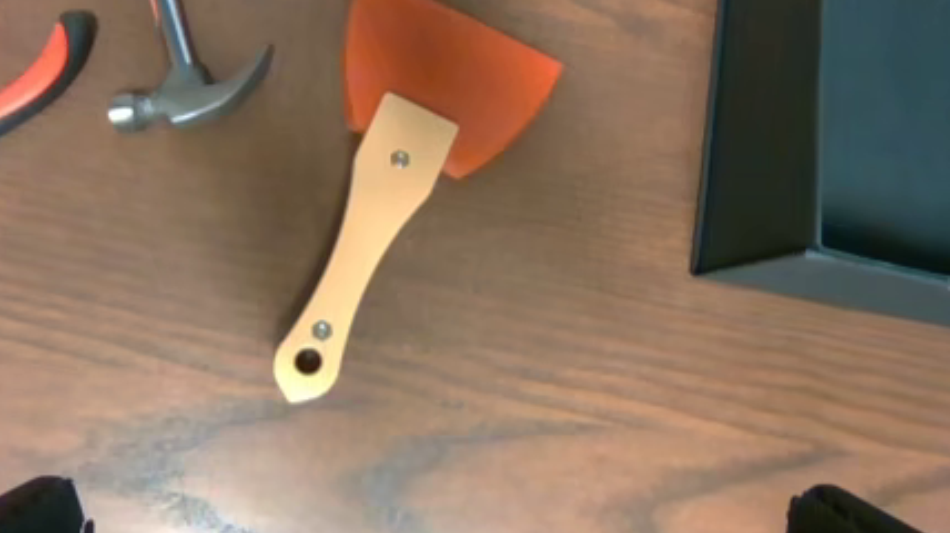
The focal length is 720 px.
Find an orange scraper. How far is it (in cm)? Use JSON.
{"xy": [449, 85], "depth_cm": 30.8}
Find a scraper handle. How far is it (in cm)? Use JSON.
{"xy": [411, 134], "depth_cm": 29.4}
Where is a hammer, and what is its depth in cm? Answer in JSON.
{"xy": [189, 101], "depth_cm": 28.3}
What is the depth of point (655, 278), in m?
0.320
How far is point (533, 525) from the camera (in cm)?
29.5
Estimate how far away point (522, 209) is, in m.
0.314
